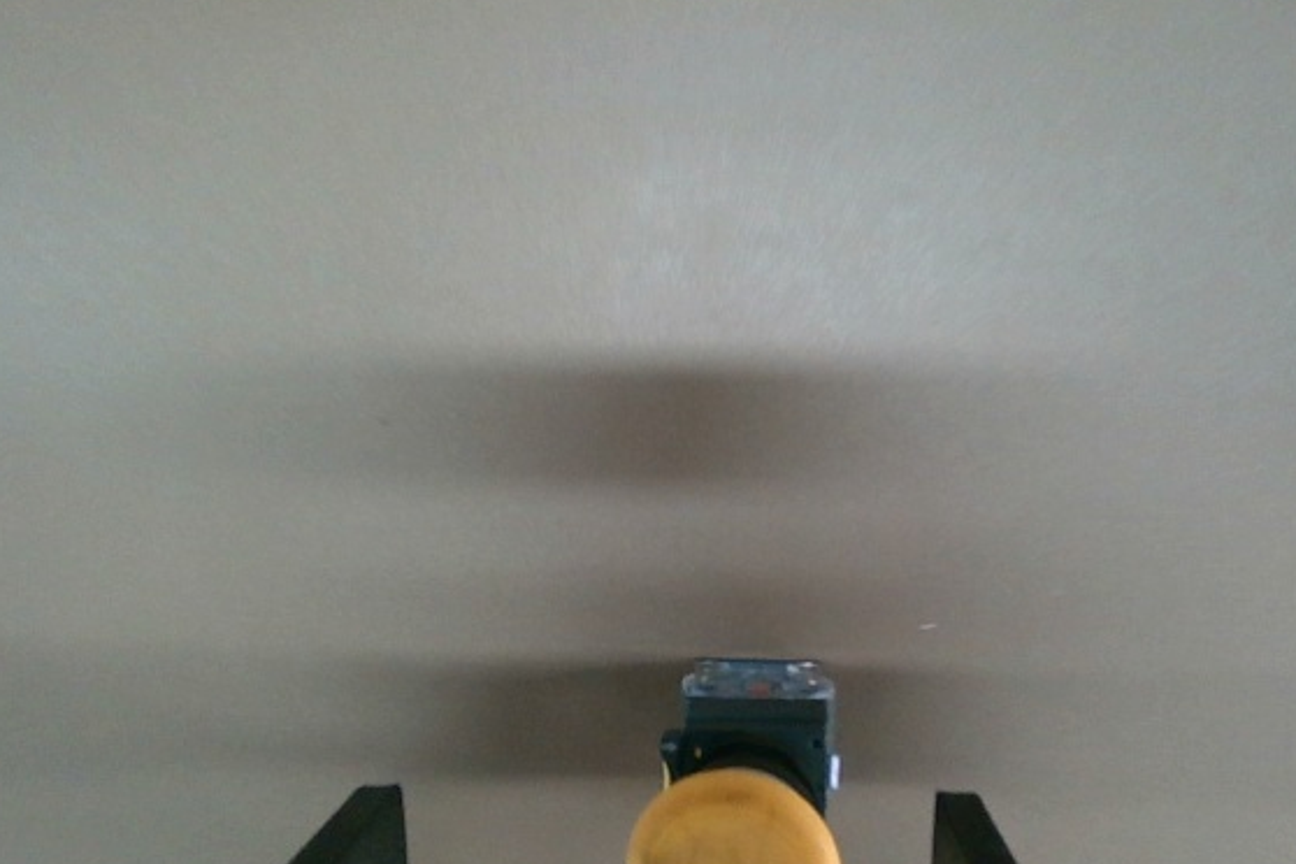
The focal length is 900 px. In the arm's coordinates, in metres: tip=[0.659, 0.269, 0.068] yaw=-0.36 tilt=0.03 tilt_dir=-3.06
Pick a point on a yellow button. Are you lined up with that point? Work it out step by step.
Yellow button: at (735, 858)
Going straight down, the gripper lands at: (678, 816)
Error right in the picture ~ 0.011 m
Error up in the picture ~ -0.002 m
Picture right, in the arm's axes = (cos(yaw), sin(yaw)) = (cos(-0.36), sin(-0.36)) = (0.936, -0.352)
Picture up, in the arm's axes = (-sin(yaw), cos(yaw)) = (0.352, 0.936)
Move = error right * picture right + error up * picture up = 0.011 * (0.936, -0.352) + (-0.002) * (0.352, 0.936) = (0.010, -0.006) m
New position = tip + move = (0.659, 0.269) + (0.010, -0.006) = (0.669, 0.263) m
Length of the move = sqrt(0.010**2 + (-0.006)**2) = 0.012 m
Lined up (within 0.02 m)? 0.012 < 0.02, so yes
